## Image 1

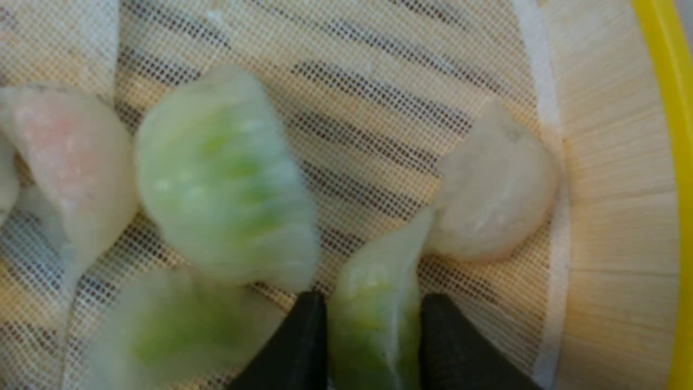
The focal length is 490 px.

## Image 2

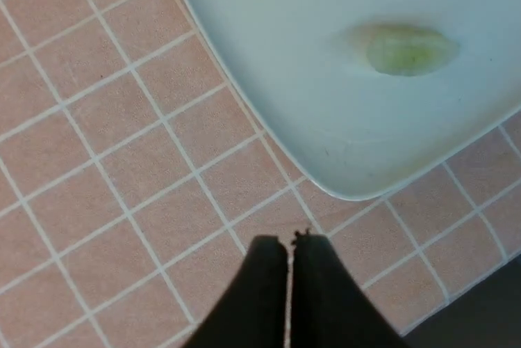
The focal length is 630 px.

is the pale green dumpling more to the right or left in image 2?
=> right
